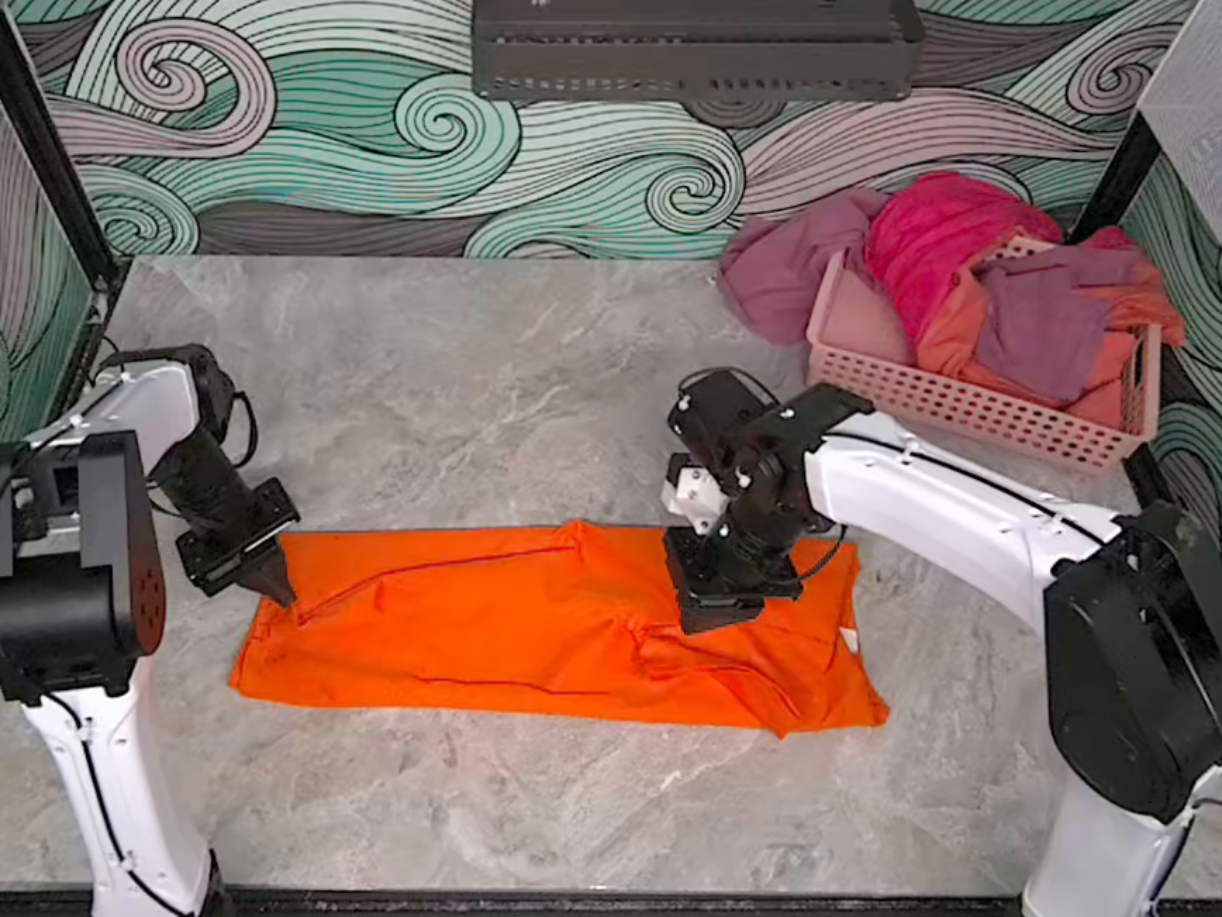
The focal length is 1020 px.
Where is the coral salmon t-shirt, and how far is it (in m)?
(948, 341), 1.089 m
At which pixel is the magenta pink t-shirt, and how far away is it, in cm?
(925, 231), 110.6 cm
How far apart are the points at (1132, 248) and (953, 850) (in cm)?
68.4
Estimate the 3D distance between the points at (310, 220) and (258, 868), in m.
0.706
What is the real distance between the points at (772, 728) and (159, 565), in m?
0.527
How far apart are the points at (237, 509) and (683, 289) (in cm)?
59.8
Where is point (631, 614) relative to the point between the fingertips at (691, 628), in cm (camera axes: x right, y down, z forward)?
-4.6, 0.3, 5.7
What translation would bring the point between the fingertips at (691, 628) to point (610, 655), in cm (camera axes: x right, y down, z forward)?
-6.6, 3.6, 4.4
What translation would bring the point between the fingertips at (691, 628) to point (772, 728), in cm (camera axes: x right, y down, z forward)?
6.6, 8.1, -1.0
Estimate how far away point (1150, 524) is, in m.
0.508
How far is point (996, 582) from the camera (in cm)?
54.4
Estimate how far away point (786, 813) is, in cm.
83.4
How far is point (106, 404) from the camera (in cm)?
65.3
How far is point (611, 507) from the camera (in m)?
1.025
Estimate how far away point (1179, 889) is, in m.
0.801
